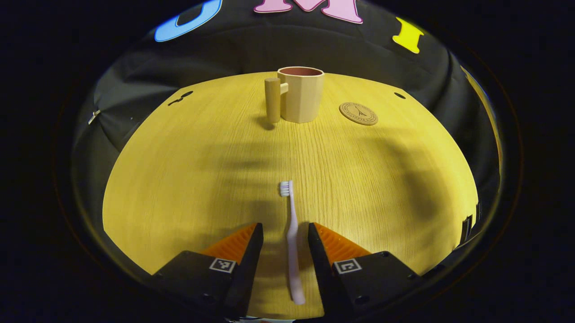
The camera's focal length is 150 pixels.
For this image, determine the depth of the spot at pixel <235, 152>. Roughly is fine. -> about 20cm
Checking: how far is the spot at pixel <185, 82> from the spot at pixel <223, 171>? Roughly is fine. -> about 59cm
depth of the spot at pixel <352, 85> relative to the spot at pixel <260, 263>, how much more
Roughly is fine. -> about 26cm
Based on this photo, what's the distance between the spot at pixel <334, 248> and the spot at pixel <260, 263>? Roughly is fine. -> about 8cm
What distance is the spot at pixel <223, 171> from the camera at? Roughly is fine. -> about 18cm
